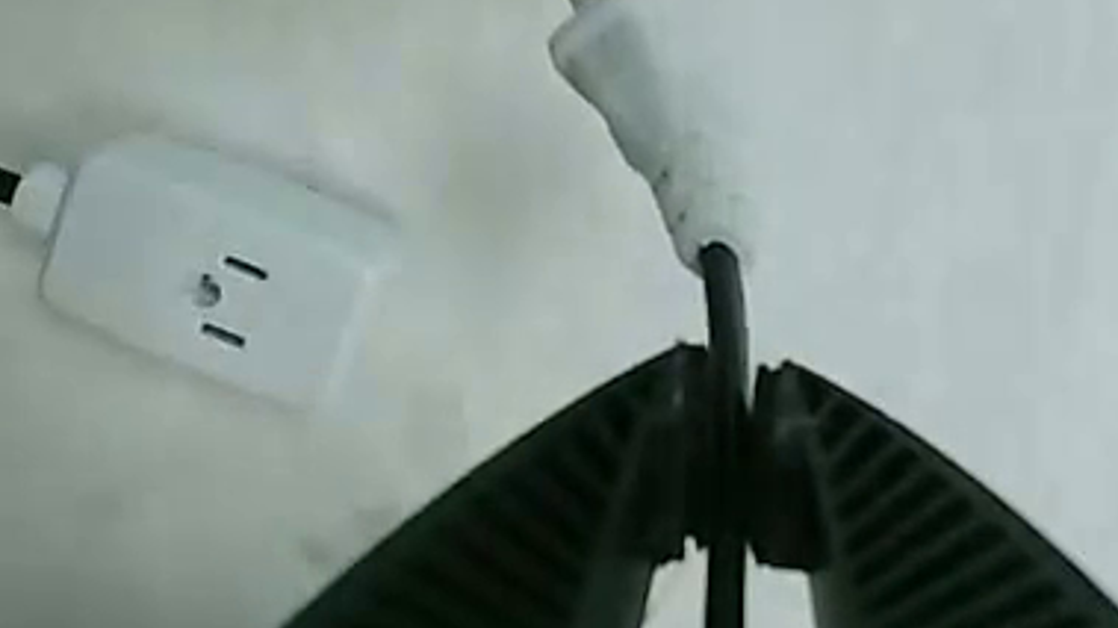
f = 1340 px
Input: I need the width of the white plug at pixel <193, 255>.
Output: I'd put it at 0.032 m.
